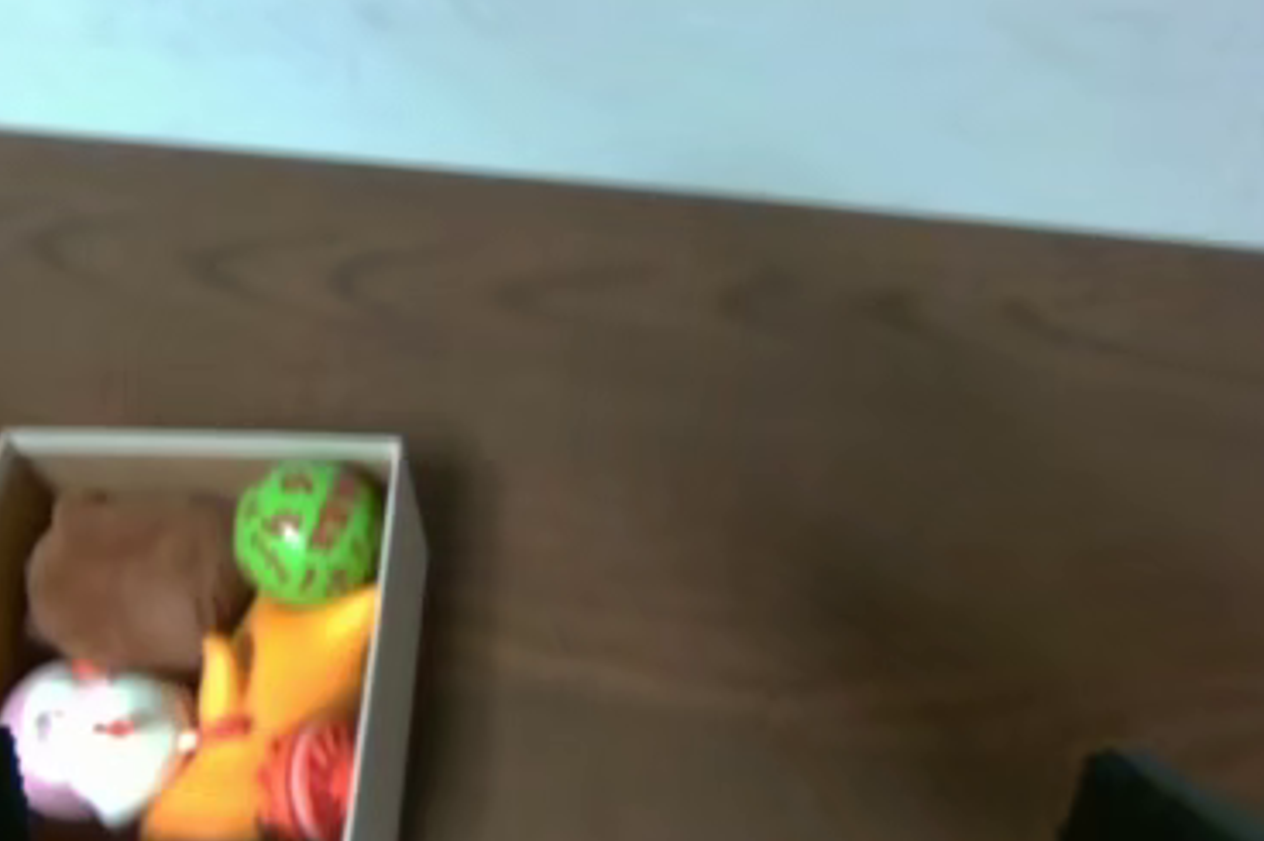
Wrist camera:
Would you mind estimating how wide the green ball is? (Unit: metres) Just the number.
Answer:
0.060
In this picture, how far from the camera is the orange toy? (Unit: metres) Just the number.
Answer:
0.478
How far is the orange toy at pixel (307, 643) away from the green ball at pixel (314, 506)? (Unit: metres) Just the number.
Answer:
0.060
